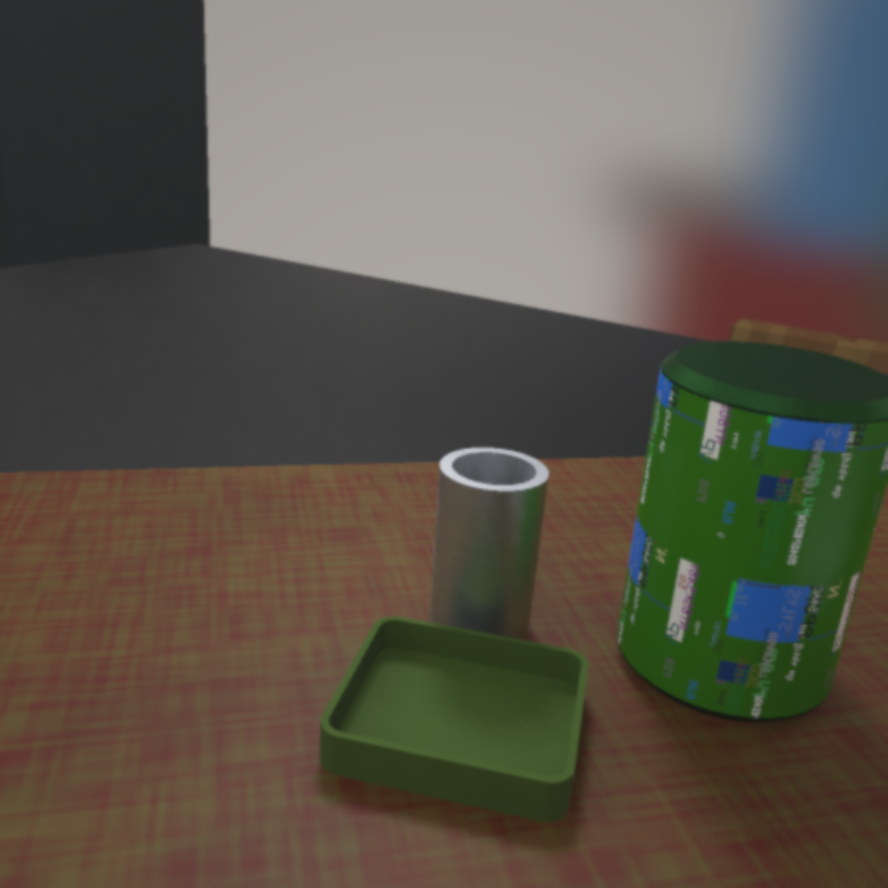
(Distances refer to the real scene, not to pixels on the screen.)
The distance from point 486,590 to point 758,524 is 0.094 meters.
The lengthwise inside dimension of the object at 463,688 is 0.068 meters.
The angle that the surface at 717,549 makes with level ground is 90 deg.
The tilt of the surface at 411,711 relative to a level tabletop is 0 deg.
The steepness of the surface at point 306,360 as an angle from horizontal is 0 deg.
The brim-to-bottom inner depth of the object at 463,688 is 0.011 meters.
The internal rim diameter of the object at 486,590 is 0.030 meters.
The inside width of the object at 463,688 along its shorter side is 0.060 meters.
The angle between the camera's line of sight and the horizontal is 21 deg.
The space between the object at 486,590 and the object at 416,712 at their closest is 0.008 meters.
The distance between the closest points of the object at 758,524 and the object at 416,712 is 0.021 meters.
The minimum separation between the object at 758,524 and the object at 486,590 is 0.032 meters.
